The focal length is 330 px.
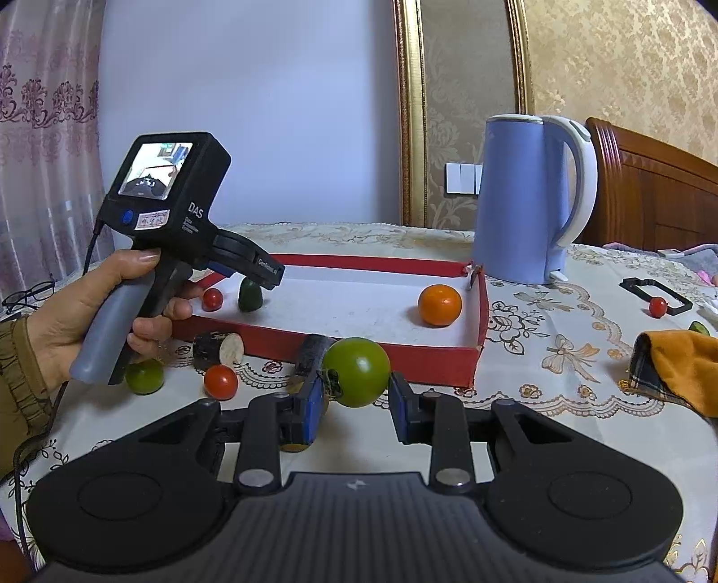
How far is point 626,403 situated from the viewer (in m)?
0.193

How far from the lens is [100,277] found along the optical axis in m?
0.165

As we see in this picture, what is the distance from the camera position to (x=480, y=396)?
0.752 ft

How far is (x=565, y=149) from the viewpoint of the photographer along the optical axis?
349 millimetres

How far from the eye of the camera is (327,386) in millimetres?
134

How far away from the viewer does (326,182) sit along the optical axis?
1.045 metres

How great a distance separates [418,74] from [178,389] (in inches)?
37.58

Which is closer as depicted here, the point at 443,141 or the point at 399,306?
the point at 399,306

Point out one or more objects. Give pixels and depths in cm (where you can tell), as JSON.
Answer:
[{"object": "small red tomato", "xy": [658, 307]}, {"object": "red cherry tomato", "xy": [221, 382], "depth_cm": 23.1}, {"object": "round green tomato", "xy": [357, 371], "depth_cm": 13.2}, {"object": "orange cloth", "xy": [682, 363]}, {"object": "cream embroidered tablecloth", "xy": [530, 354], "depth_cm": 26.9}]

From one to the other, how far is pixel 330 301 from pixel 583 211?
328 mm

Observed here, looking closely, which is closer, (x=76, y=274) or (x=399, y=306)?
(x=399, y=306)

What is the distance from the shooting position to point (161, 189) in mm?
177

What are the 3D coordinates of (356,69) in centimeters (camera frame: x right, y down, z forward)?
(0.8, -72.7, 88.8)

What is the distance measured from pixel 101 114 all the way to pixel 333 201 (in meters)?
1.130

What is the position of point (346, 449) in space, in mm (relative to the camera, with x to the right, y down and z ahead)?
(-5, 93, 193)

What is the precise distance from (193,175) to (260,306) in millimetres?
212

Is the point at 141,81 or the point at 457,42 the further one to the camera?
the point at 141,81

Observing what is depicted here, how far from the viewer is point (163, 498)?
4.5 cm
